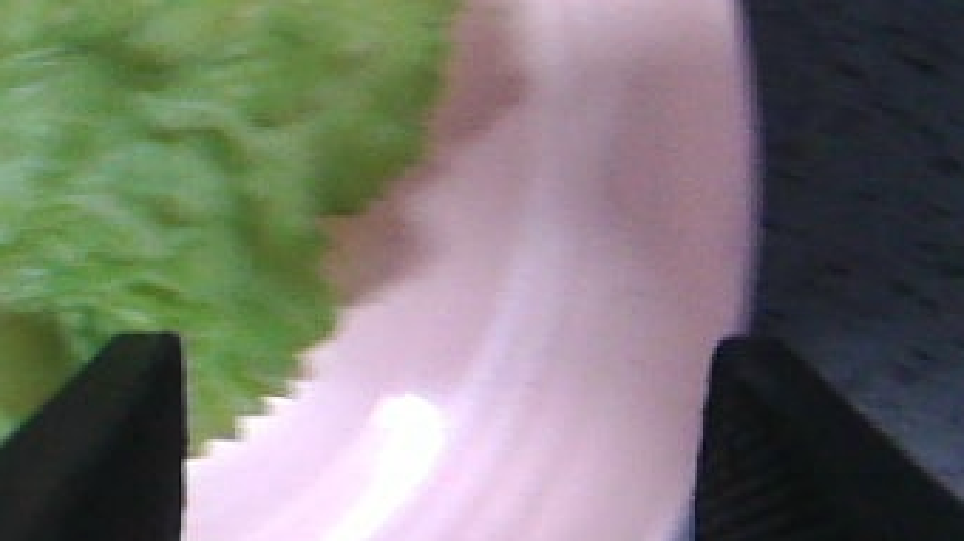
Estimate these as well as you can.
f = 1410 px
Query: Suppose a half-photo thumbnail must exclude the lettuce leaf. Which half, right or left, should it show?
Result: right
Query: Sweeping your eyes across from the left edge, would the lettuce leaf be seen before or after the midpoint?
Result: before
